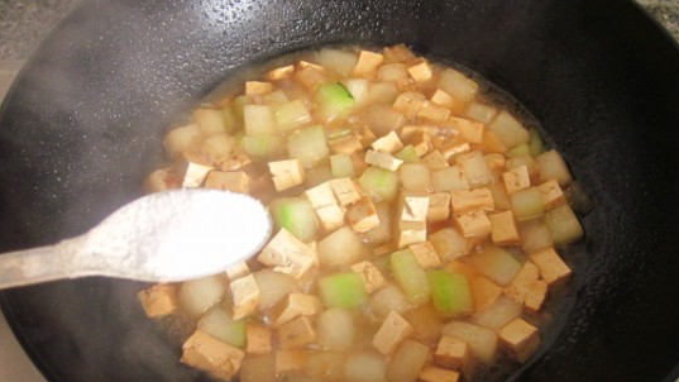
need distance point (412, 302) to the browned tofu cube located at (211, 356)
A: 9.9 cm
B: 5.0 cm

A

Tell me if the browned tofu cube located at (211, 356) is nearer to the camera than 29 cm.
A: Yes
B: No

B

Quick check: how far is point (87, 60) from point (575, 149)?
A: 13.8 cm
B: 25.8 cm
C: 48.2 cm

B

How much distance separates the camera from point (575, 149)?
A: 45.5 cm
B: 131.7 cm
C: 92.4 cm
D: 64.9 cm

A

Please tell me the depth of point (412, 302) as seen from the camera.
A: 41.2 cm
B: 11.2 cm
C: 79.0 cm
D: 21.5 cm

A

